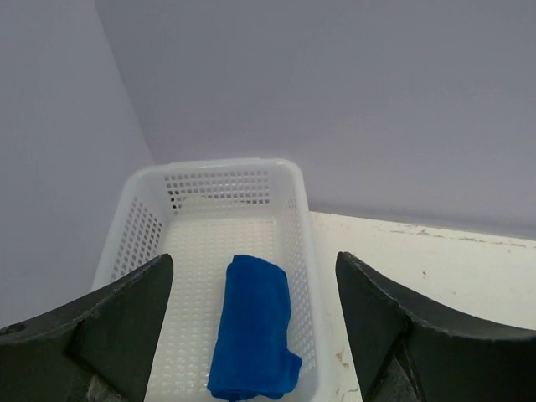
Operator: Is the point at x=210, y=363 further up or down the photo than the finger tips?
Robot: In the photo, the point at x=210, y=363 appears further down.
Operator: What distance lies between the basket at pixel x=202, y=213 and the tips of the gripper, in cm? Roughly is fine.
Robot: approx 43 cm
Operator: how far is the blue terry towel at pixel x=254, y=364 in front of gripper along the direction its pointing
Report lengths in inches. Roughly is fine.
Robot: Roughly 1 in.
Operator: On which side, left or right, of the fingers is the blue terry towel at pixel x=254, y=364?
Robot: Easy: left.
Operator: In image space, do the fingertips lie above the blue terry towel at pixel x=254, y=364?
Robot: Yes.
